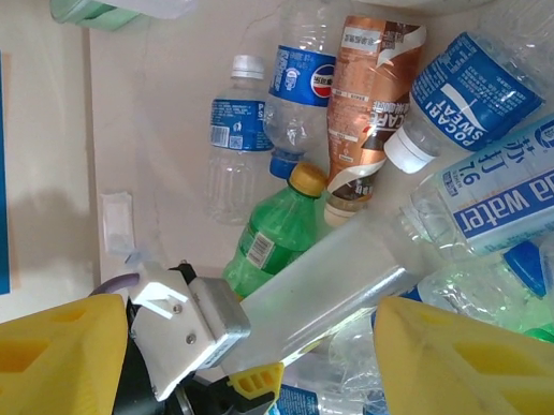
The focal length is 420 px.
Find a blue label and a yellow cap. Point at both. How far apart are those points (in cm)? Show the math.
Blue label: pixel (475, 101), depth ≈ 23.6 cm
Yellow cap: pixel (307, 178), depth ≈ 35.1 cm
Difference in the image plane ≈ 9.1 cm
Depth difference = 35.1 − 23.6 = 11.5 cm
Total distance = √(difference in the image plane² + depth difference²) = √(9.1² + 11.5²) = 14.7 cm
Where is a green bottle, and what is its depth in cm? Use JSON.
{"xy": [279, 232], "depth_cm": 35.6}
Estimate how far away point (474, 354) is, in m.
0.07
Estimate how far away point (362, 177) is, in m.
0.32
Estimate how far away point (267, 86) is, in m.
0.40
